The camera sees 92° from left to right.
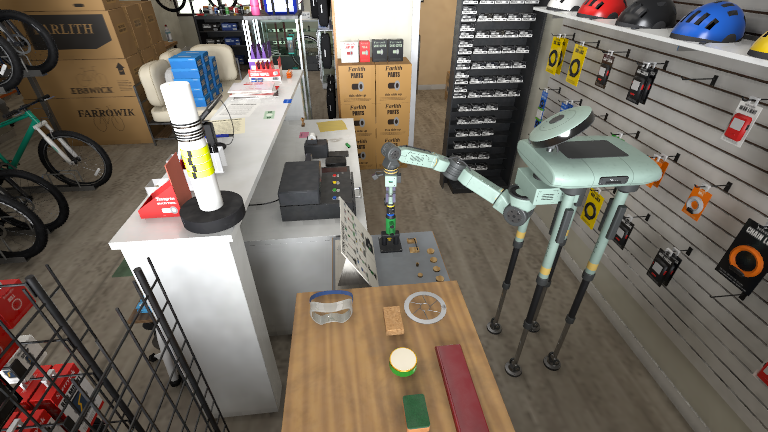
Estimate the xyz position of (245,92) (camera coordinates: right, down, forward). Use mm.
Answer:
(-971, -866, 2620)

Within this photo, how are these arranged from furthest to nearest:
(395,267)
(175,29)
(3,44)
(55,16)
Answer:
(175,29), (55,16), (3,44), (395,267)

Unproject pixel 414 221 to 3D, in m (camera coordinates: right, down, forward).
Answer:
(0.281, 0.051, 3.446)

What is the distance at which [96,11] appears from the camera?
159.63 inches

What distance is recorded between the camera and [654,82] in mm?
2011

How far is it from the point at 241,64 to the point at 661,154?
27.032 feet

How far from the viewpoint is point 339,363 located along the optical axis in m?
1.219

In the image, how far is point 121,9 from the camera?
170.59 inches

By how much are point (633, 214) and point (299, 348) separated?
2.057m

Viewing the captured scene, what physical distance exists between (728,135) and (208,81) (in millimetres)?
5113

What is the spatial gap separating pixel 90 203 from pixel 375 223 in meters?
2.839

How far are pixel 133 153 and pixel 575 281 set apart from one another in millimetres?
5070

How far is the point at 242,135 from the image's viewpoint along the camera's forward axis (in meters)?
2.055

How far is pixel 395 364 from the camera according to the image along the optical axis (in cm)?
118.4

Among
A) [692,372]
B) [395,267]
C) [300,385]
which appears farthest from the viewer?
[692,372]

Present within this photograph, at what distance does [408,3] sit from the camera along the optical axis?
374.6 centimetres

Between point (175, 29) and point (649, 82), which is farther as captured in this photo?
point (175, 29)

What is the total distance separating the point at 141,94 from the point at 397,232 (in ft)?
14.543

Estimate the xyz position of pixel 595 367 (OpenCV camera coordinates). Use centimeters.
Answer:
(125.2, 89.7, 221.2)

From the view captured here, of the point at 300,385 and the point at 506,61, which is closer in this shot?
the point at 300,385

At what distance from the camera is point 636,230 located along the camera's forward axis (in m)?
2.204

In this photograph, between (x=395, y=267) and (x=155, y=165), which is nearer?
(x=395, y=267)

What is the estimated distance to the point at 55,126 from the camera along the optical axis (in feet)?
13.985
